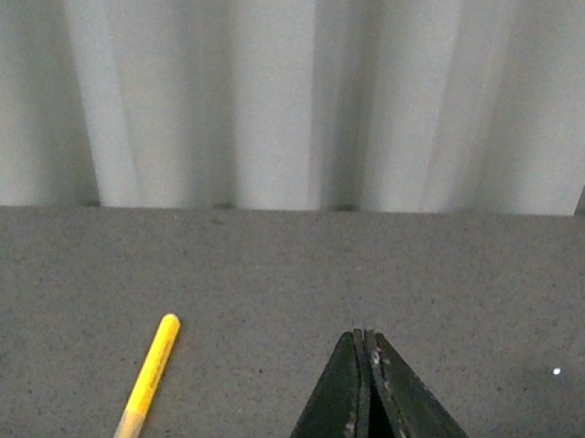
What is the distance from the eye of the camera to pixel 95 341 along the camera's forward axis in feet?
1.504

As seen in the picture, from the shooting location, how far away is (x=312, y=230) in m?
0.607

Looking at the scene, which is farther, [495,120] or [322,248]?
[495,120]

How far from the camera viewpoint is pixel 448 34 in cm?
53.0

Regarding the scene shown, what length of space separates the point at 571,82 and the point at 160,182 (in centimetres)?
42.8

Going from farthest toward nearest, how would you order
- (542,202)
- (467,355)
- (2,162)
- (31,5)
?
(542,202), (2,162), (31,5), (467,355)

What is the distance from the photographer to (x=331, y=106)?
0.592 m

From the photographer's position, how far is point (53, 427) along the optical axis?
38.8cm

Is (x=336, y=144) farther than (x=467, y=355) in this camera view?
Yes

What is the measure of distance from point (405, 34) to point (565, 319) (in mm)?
295

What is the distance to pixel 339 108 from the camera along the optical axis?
23.72 inches

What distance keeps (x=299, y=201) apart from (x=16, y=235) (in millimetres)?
289

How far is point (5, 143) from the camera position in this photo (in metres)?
0.586

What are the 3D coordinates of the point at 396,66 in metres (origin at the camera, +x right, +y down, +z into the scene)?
(0.100, -0.147, 0.562)

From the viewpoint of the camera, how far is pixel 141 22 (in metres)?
0.523

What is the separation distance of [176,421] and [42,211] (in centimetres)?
32.6

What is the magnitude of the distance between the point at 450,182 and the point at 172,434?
1.308 ft

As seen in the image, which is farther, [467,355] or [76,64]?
[76,64]

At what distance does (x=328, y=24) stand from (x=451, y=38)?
0.374ft

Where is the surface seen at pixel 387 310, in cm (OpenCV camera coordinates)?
(8.3, 8.0, 50.2)

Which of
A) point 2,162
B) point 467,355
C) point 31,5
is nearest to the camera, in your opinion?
point 467,355

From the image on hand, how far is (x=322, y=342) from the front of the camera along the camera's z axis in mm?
466

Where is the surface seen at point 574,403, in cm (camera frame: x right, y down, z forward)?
(20.9, 13.7, 42.1)
